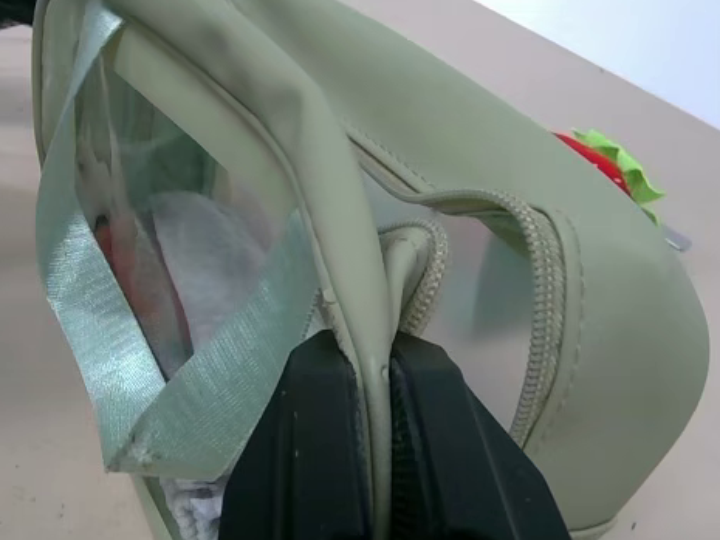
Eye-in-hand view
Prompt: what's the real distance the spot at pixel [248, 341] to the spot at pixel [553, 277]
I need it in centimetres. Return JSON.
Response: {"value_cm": 5.6}

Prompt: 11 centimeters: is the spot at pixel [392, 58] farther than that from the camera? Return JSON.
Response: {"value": true}

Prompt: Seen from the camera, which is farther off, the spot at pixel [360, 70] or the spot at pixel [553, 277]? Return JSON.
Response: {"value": "spot at pixel [360, 70]"}

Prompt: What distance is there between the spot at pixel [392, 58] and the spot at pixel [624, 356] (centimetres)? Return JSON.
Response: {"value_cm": 8.6}

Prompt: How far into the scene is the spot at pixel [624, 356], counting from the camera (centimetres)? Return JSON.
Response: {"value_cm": 9.6}

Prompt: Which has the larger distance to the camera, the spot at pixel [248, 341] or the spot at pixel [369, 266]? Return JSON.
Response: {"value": "spot at pixel [248, 341]"}

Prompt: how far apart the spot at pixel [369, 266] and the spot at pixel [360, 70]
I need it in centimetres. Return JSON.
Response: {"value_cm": 7.2}

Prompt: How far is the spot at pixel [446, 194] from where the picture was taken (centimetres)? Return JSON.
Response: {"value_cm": 10.9}

